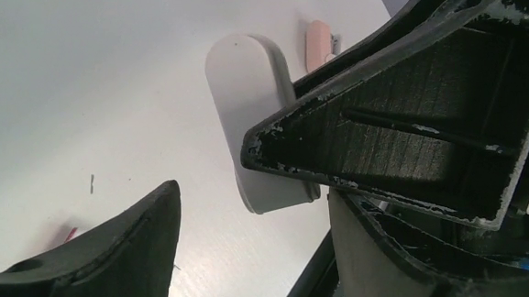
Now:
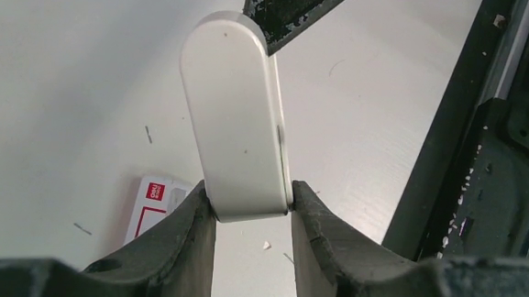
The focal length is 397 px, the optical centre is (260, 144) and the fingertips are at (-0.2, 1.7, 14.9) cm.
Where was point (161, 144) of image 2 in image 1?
[100, 198]
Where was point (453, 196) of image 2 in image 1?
out of view
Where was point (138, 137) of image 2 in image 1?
[82, 186]
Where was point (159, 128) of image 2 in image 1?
[103, 181]
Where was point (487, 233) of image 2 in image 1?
out of view
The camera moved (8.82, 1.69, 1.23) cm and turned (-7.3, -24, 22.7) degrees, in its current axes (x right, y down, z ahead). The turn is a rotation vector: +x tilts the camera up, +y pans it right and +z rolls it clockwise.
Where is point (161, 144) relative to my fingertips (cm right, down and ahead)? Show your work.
Match in image 1: (100, 198)
Lens distortion: small
Corrected for the turn = (100, 198) rotated by (7.3, 24, -22.7) degrees = (292, 167)
Shift in x = 292 - 161 = 131 px
Pixels from centre = 292 - 260 = 32 px
Depth = (focal length · move right - pixels from centre · move ahead) / shift = (397 · 8.82 - 32 · 1.23) / 131 = (3501.54 - 39.36) / 131 = 3462.18 / 131 = 26.4 cm
Right of the camera = (x - centre x) · depth / focal length = (161 - 260) · 26.4 / 397 = -6.6 cm
Down from the camera = (y - centre y) · depth / focal length = (144 - 144) · 26.4 / 397 = 0.0 cm
Offset = (right, down, depth) - fingertips = (-6.6, 0.0, 26.4) - (-0.2, 1.7, 14.9) = (-6.4, -1.7, 11.5) cm
Would the fingertips close on that exact spot? no
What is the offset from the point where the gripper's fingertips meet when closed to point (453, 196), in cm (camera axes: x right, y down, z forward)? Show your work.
Match in image 1: out of view, so can't triangulate
Depth ≈ 29.6 cm
Right of the camera = (x - centre x) · depth / focal length = (453 - 260) · 29.6 / 397 = 14.4 cm
Down from the camera = (y - centre y) · depth / focal length = (196 - 144) · 29.6 / 397 = 3.9 cm
Offset = (right, down, depth) - fingertips = (14.4, 3.9, 29.6) - (-0.2, 1.7, 14.9) = (14.6, 2.2, 14.7) cm
Would the fingertips close on that exact spot? no
